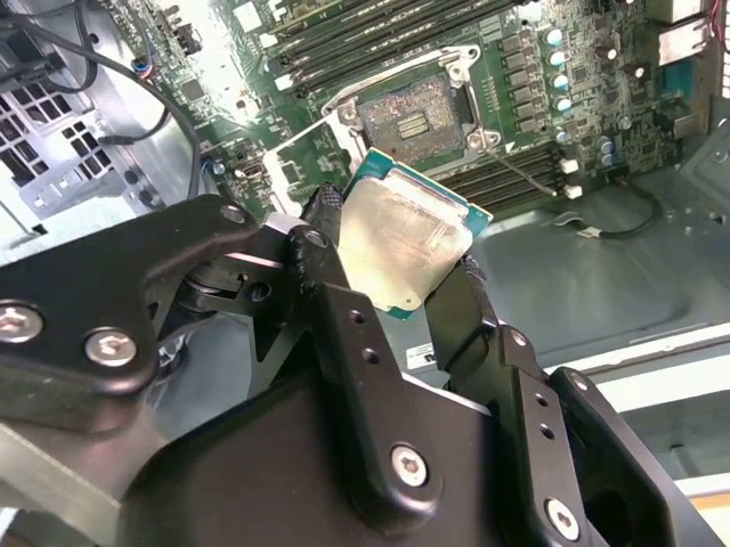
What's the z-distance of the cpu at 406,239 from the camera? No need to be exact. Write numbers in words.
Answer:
Fourteen centimetres
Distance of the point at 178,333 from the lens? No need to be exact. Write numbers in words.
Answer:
Nine centimetres
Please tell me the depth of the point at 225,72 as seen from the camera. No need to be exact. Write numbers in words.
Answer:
Twenty-eight centimetres
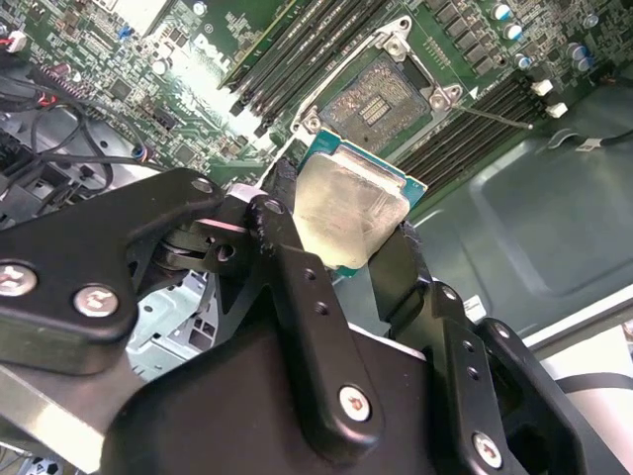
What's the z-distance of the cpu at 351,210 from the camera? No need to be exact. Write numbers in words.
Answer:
Fourteen centimetres
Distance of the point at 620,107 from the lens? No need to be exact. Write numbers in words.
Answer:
Twenty-three centimetres
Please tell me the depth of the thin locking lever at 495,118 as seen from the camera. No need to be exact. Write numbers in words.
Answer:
Twenty-seven centimetres
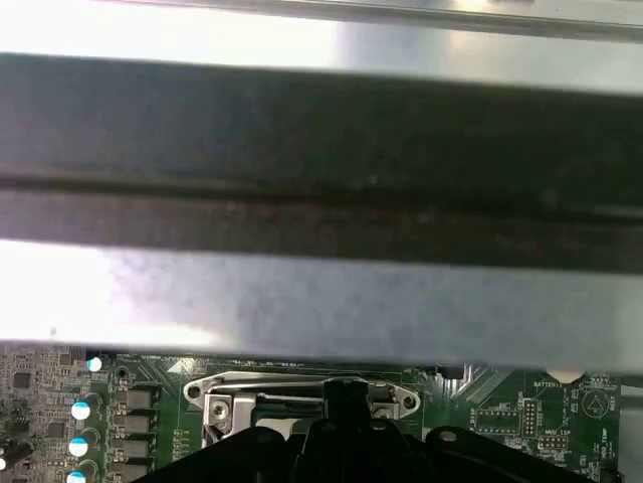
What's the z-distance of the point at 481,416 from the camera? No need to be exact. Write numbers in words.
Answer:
Eighteen centimetres
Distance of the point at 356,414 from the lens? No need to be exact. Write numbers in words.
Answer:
Seventeen centimetres
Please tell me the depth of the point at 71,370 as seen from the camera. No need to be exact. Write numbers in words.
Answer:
Seventeen centimetres
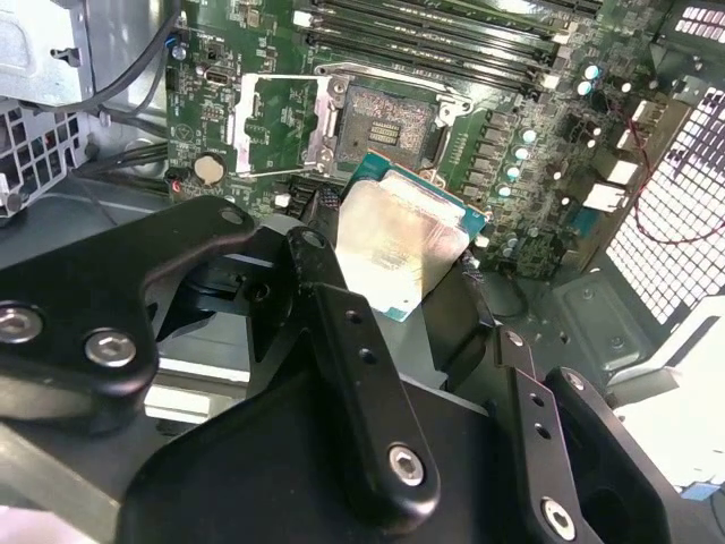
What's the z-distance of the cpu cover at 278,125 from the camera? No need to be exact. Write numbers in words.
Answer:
Thirty centimetres
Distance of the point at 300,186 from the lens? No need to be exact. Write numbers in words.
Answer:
Thirty-two centimetres
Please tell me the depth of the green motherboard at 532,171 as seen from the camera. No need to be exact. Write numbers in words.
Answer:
Thirty-one centimetres
